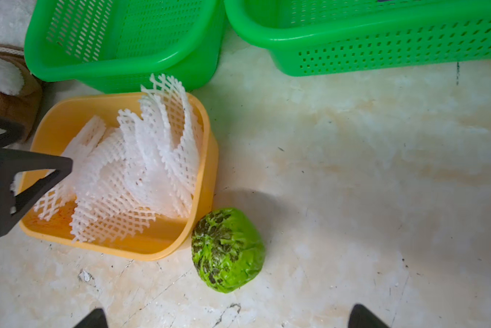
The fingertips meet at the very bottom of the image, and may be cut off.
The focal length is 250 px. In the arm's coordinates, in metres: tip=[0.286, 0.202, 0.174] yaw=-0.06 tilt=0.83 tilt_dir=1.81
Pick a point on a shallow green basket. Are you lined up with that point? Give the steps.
Shallow green basket: at (323, 26)
Going straight down, the gripper lands at: (274, 294)
Offset right in the image ≈ 0.060 m
Offset up in the image ≈ 0.188 m
Image right, in the arm's axes = (cos(yaw), sin(yaw)) = (cos(-0.06), sin(-0.06)) = (0.998, -0.060)
Image up, in the arm's axes = (-sin(yaw), cos(yaw)) = (0.060, 0.998)
Move = offset right × image right + offset up × image up = 0.060 × (0.998, -0.060) + 0.188 × (0.060, 0.998) = (0.071, 0.184) m
Goal = tip + move = (0.286, 0.202) + (0.071, 0.184) = (0.357, 0.386) m
Length of the move = √(0.071² + 0.184²) = 0.197 m
Lined up (within 0.02 m)? 0.197 ≥ 0.02, so no
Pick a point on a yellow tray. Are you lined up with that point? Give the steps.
Yellow tray: at (53, 139)
Going straight down, the gripper lands at: (274, 294)
Offset right in the image ≈ -0.280 m
Offset up in the image ≈ 0.175 m
Image right, in the arm's axes = (cos(yaw), sin(yaw)) = (cos(-0.06), sin(-0.06)) = (0.998, -0.060)
Image up, in the arm's axes = (-sin(yaw), cos(yaw)) = (0.060, 0.998)
Move = offset right × image right + offset up × image up = -0.280 × (0.998, -0.060) + 0.175 × (0.060, 0.998) = (-0.269, 0.191) m
Goal = tip + move = (0.286, 0.202) + (-0.269, 0.191) = (0.017, 0.393) m
Length of the move = √((-0.269)² + 0.191²) = 0.330 m
Lined up (within 0.02 m)? 0.330 ≥ 0.02, so no
